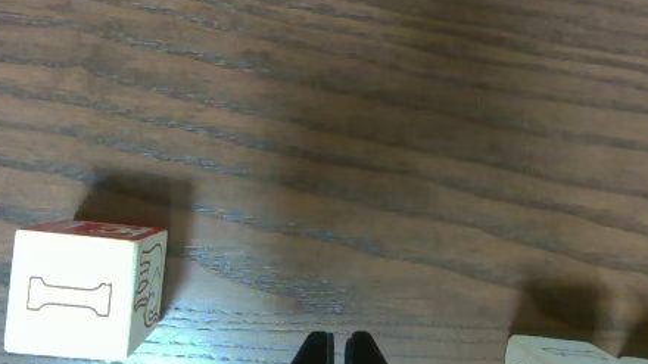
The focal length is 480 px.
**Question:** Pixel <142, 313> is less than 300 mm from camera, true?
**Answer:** Yes

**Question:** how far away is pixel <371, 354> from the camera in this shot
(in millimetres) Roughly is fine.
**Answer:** The depth is 81 mm.

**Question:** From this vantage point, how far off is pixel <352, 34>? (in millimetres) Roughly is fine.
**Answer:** It's about 153 mm away.

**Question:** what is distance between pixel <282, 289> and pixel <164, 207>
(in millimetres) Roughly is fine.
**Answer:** About 45 mm apart.

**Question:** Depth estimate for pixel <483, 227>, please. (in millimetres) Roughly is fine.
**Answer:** 155 mm.

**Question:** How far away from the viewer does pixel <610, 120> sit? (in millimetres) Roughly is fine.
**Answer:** Its depth is about 158 mm.

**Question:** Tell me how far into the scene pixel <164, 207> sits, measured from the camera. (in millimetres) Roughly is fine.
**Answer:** Somewhere near 149 mm.

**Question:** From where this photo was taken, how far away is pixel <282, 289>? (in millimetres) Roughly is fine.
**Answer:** I'd say 151 mm.

